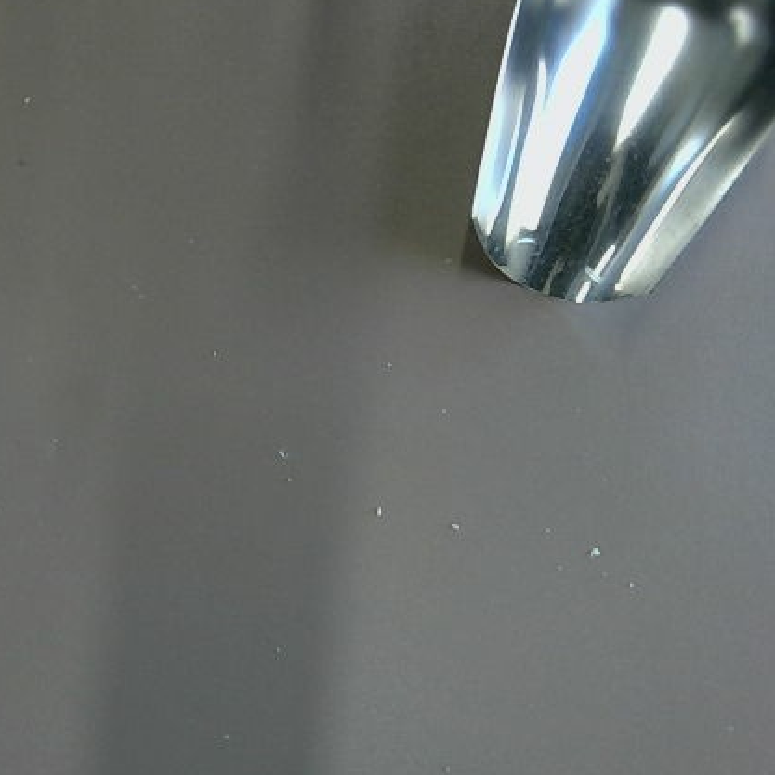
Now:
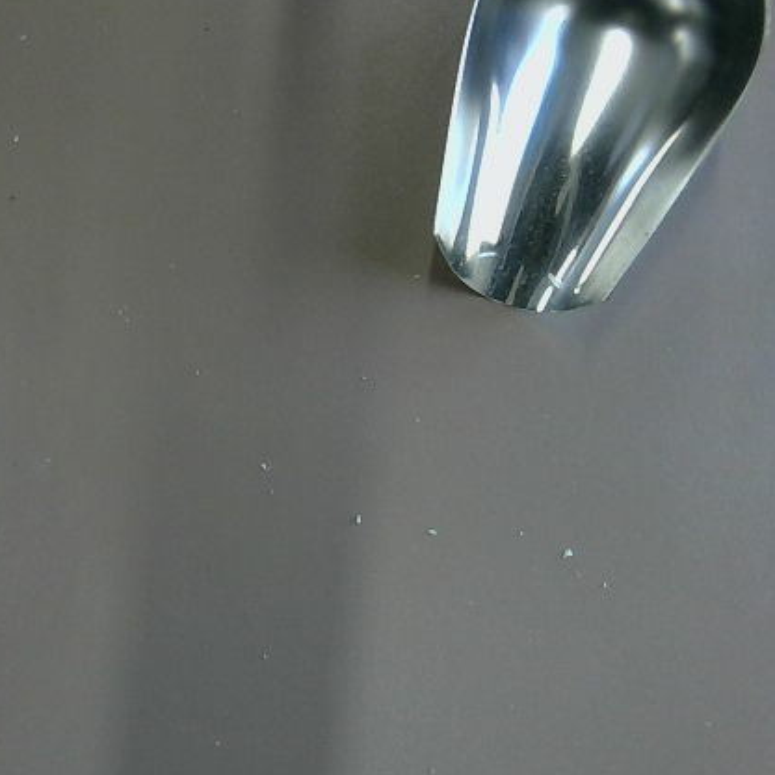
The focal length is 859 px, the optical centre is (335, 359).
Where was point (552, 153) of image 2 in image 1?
[597, 136]
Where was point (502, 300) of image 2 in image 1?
[538, 289]
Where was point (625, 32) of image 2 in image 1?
[681, 11]
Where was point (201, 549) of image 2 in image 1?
[214, 537]
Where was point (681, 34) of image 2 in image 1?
[739, 15]
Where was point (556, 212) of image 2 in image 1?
[597, 199]
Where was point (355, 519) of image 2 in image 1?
[376, 511]
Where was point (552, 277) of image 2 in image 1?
[592, 268]
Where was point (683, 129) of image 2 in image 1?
[738, 116]
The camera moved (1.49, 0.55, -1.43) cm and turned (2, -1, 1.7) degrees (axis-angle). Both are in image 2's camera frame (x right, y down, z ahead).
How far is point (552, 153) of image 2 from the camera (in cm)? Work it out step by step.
Same point in image 1: (597, 136)
Lens distortion: small
Without the rotation = (597, 136) rotated by (-2, 1, -1.7) degrees = (605, 159)
Parallax in x = 605 - 552 = 53 px
Pixels from centre = 605 - 335 = 270 px
Depth = (focal length * move right - pixels from centre * move ahead) / parallax = (859 * 1.49 - 270 * (-1.43)) / 53 = (1279.91 - (-386.1)) / 53 = 1666.01 / 53 = 31.4 cm
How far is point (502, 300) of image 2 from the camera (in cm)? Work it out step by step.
Same point in image 1: (538, 289)
Lens distortion: small
Without the rotation = (538, 289) rotated by (-2, 1, -1.7) degrees = (552, 313)
Parallax in x = 552 - 502 = 50 px
Pixels from centre = 552 - 335 = 217 px
Depth = (focal length * move right - pixels from centre * move ahead) / parallax = (859 * 1.49 - 217 * (-1.43)) / 50 = (1279.91 - (-310.31)) / 50 = 1590.22 / 50 = 31.8 cm
